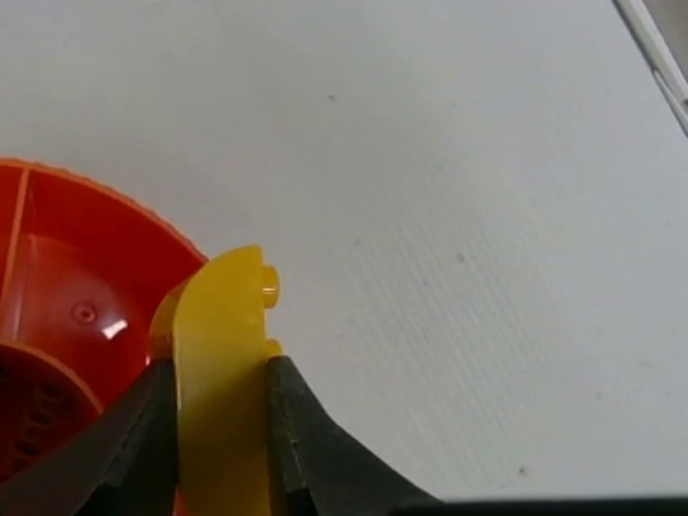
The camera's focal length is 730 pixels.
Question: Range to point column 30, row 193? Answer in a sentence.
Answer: Point column 30, row 193 lies at roughly 173 millimetres from the camera.

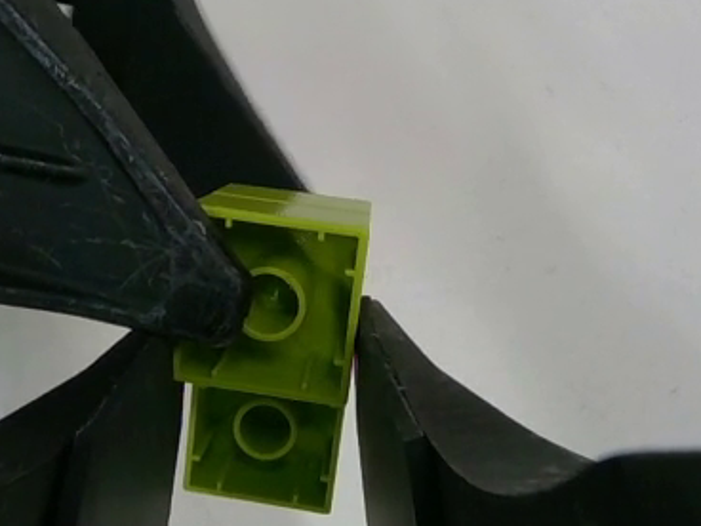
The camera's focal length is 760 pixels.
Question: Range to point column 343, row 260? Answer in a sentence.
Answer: Point column 343, row 260 lies at roughly 134 millimetres from the camera.

